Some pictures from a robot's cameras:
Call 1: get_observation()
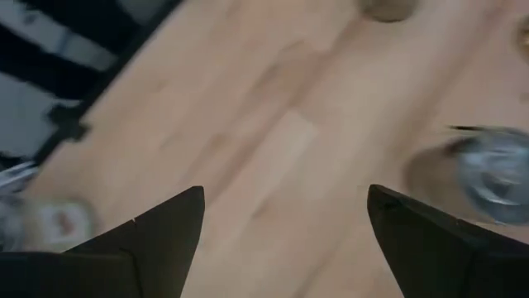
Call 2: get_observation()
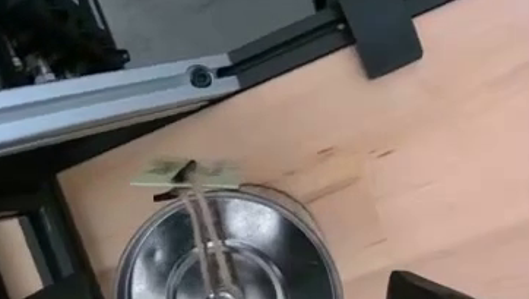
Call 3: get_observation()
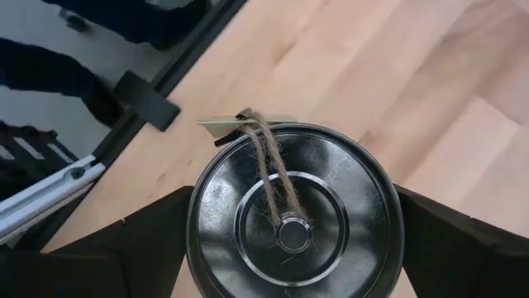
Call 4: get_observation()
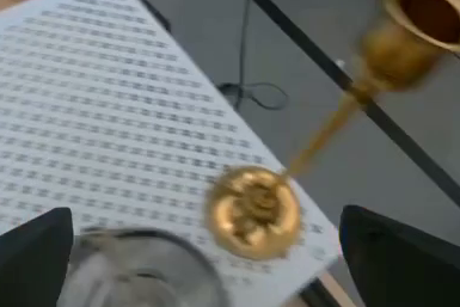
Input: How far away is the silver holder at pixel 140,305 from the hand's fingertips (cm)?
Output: The fingertips are 15.0 cm from the silver holder at pixel 140,305.
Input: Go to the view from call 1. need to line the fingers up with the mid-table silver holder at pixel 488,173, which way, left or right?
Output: The mid-table silver holder at pixel 488,173? right.
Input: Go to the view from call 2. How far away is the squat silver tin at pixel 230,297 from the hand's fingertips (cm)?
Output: It measures 4.4 cm.
